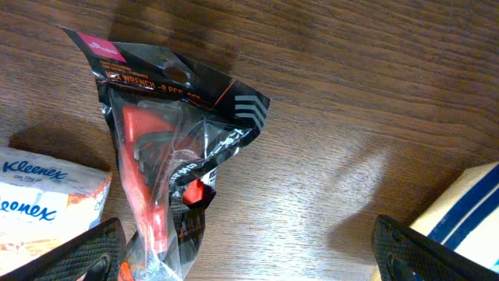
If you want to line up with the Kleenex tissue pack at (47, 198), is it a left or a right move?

Left, judging by the image.

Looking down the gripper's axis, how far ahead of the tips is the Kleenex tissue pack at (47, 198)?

Still 1.9cm.

